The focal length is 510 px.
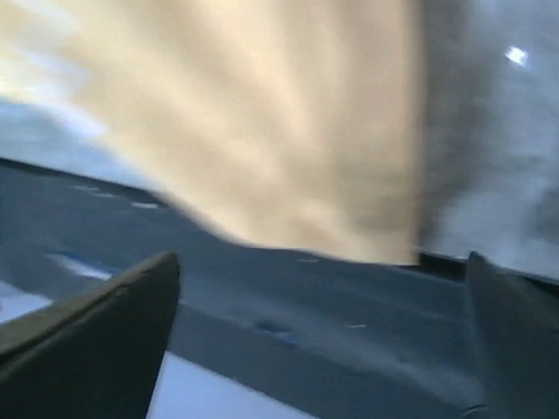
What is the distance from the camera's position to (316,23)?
12.2 cm

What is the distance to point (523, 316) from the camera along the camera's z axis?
9.4 centimetres

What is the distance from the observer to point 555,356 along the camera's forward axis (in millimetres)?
79

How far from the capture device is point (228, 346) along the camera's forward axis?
0.297 m

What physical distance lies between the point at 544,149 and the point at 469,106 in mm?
25

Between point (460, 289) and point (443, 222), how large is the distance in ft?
0.090

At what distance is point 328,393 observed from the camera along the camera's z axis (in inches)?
10.21

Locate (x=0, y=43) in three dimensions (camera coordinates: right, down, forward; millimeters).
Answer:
(-80, -48, 154)

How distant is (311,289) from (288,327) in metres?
0.034

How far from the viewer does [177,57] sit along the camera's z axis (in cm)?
14.5

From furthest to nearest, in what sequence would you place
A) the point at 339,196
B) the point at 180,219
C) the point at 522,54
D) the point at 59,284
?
1. the point at 59,284
2. the point at 180,219
3. the point at 339,196
4. the point at 522,54

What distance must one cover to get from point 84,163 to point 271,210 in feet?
0.548

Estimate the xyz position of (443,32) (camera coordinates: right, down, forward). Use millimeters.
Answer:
(47, -51, 140)

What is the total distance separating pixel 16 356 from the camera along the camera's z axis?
0.081 meters

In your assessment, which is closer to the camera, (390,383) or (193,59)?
(193,59)

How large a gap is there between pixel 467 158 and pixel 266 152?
0.063m

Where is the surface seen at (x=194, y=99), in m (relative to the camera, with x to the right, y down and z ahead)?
(-0.025, -0.033, 0.154)

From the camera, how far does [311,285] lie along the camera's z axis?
0.746 feet

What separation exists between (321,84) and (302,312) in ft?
0.450

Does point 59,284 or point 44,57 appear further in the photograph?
point 59,284

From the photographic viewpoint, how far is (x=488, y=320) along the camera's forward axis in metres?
0.117

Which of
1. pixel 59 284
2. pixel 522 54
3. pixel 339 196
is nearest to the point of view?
pixel 522 54

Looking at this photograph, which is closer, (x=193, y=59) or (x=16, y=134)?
(x=193, y=59)
